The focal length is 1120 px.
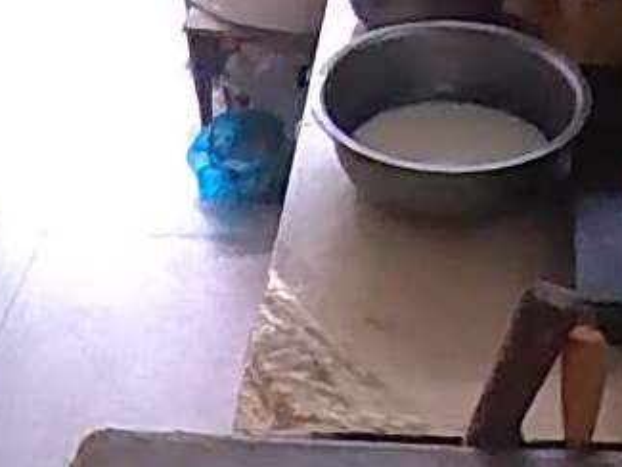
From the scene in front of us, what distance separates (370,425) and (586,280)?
0.170m

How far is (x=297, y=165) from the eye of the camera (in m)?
0.931

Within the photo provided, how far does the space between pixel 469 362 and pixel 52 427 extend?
4.716 feet

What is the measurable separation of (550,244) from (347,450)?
0.227 m

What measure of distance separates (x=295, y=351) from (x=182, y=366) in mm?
1314

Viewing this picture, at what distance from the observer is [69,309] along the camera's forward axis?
2254 millimetres

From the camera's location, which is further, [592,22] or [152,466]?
[592,22]

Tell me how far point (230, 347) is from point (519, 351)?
1.425 metres

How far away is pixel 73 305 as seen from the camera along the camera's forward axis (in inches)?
89.47

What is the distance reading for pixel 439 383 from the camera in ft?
2.310

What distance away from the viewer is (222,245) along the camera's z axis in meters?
2.199

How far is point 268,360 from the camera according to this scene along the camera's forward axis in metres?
0.740

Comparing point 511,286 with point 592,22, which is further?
point 592,22

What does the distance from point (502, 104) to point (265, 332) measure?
0.288 metres

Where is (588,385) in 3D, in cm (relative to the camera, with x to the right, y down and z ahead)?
(16.2, 8.9, 64.6)

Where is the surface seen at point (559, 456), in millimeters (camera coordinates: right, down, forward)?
(148, 133, 657)

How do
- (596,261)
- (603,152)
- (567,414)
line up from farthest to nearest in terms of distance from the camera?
(603,152) > (596,261) > (567,414)

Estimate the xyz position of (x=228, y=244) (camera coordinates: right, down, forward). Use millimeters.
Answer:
(-159, 21, 2200)

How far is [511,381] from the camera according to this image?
2.173ft

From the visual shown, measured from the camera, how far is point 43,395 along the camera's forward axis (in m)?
2.046

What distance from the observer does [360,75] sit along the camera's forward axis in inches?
37.89

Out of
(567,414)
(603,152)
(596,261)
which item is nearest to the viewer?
(567,414)
